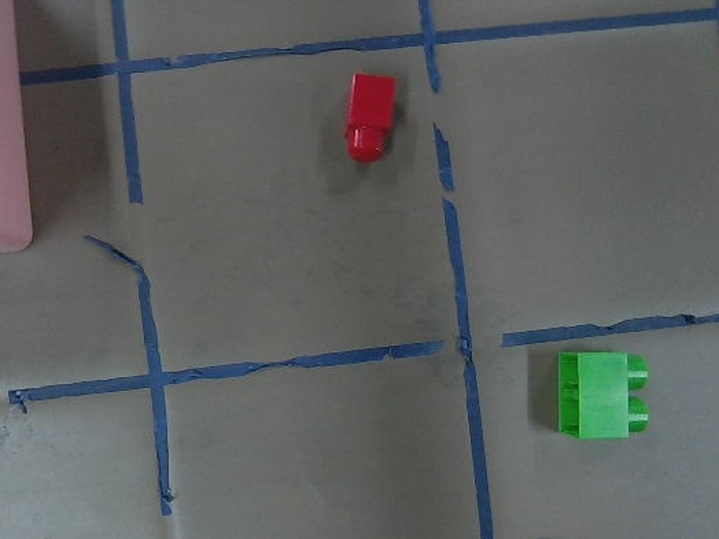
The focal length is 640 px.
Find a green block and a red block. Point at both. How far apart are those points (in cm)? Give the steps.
Green block: at (600, 395), depth ≈ 45.9 cm
Red block: at (369, 113), depth ≈ 45.7 cm
Gap across the image ≈ 26.2 cm
Depth gap = 45.9 − 45.7 = 0.2 cm
Straight-line distance = √(gap across the image² + depth gap²) = √(26.2² + 0.2²) = 26.2 cm
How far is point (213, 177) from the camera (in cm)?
48.5
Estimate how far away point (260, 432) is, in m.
0.482
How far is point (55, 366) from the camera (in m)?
0.479
